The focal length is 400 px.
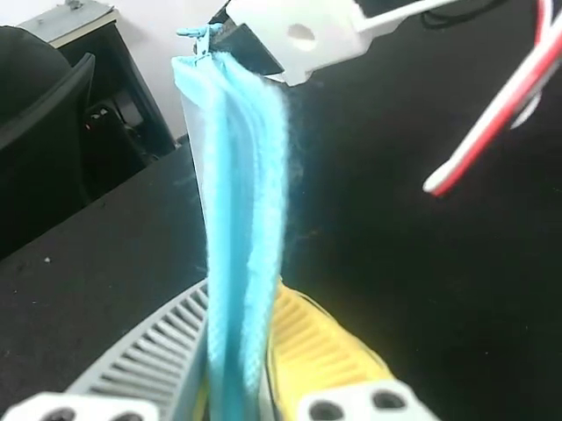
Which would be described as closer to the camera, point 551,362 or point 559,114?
point 551,362

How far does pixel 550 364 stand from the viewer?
0.226 m

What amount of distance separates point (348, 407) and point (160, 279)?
0.303 m

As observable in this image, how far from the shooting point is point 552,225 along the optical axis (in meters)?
0.284

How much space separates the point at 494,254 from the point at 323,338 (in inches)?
9.34

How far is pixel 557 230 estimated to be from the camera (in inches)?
11.09

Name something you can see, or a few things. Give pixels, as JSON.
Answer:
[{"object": "narrow strip", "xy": [241, 175]}]

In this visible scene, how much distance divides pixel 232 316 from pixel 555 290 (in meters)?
0.247

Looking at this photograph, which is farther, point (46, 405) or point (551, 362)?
point (551, 362)

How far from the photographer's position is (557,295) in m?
0.252

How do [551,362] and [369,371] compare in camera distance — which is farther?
[551,362]

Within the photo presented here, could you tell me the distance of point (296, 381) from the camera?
0.088m

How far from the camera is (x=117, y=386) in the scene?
0.079m

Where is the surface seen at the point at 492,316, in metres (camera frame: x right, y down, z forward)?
(0.139, 0.070, 0.252)

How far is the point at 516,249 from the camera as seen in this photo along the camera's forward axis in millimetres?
280

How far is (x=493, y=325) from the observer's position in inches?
9.74

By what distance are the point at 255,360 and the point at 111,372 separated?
3.4 cm

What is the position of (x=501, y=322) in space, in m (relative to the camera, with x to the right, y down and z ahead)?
(0.142, 0.073, 0.248)
